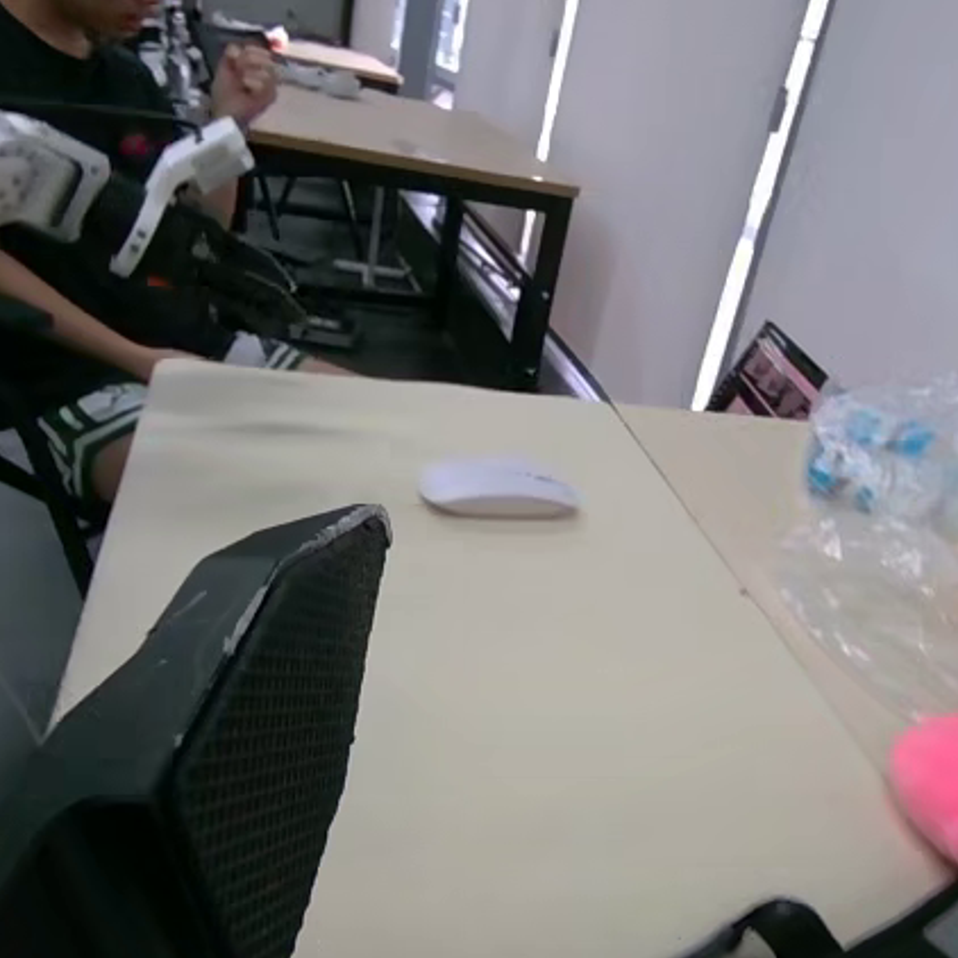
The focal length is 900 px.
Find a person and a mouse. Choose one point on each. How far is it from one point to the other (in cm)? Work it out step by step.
Person: at (66, 60), depth ≈ 101.4 cm
Mouse: at (500, 489), depth ≈ 61.1 cm
Difference across the image ≈ 72.8 cm
Depth difference = 101.4 - 61.1 = 40.3 cm
Total distance = sqrt(difference across the image^2 + depth difference^2) = sqrt(72.8^2 + 40.3^2) = 83.2 cm
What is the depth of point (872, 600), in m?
0.581
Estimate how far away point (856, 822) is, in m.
0.425
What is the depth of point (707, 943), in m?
0.339
